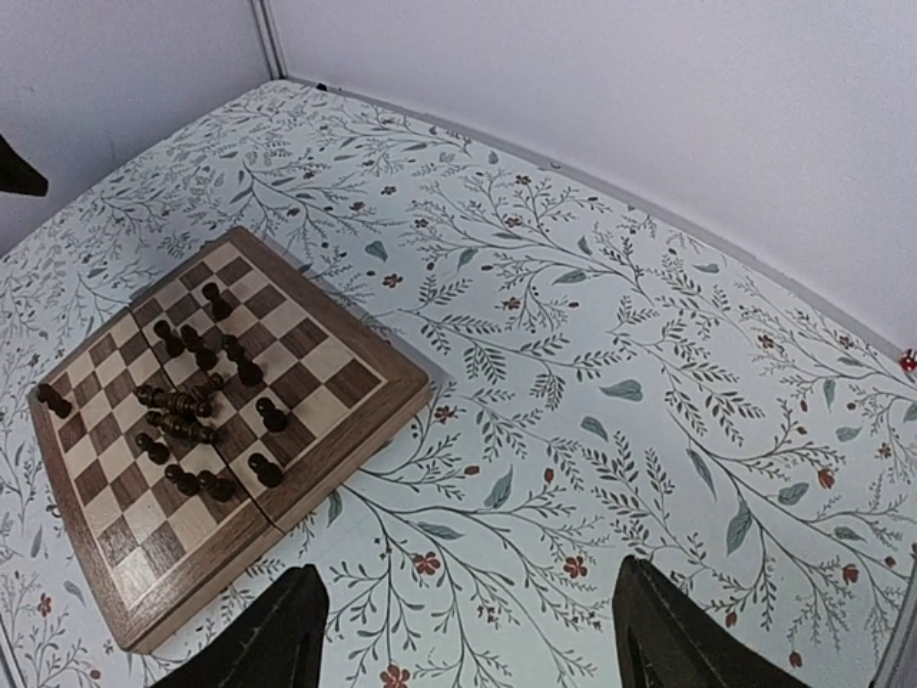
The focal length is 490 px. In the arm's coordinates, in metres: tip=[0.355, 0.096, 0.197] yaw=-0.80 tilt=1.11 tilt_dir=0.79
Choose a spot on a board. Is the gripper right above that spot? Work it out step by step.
Board: at (158, 551)
Going straight down, the gripper lands at: (482, 640)
Error right in the picture ~ -0.209 m
Error up in the picture ~ 0.039 m
Picture right, in the arm's axes = (cos(yaw), sin(yaw)) = (cos(-0.80), sin(-0.80)) = (0.697, -0.717)
Picture up, in the arm's axes = (-sin(yaw), cos(yaw)) = (0.717, 0.697)
Move = error right * picture right + error up * picture up = -0.209 * (0.697, -0.717) + 0.039 * (0.717, 0.697) = (-0.118, 0.177) m
Goal = tip + move = (0.355, 0.096) + (-0.118, 0.177) = (0.237, 0.273) m
Length of the move = sqrt((-0.118)**2 + 0.177**2) = 0.213 m
Lined up (within 0.02 m)? 0.213 >= 0.02, so no
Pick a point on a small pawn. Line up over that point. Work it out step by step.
Small pawn: at (272, 416)
Going straight down, the gripper lands at: (482, 640)
Error right in the picture ~ -0.132 m
Error up in the picture ~ 0.135 m
Picture right, in the arm's axes = (cos(yaw), sin(yaw)) = (cos(-0.80), sin(-0.80)) = (0.697, -0.717)
Picture up, in the arm's axes = (-sin(yaw), cos(yaw)) = (0.717, 0.697)
Move = error right * picture right + error up * picture up = -0.132 * (0.697, -0.717) + 0.135 * (0.717, 0.697) = (0.005, 0.189) m
Goal = tip + move = (0.355, 0.096) + (0.005, 0.189) = (0.360, 0.285) m
Length of the move = sqrt(0.005**2 + 0.189**2) = 0.189 m
Lined up before moving (within 0.02 m)? 0.189 >= 0.02, so no
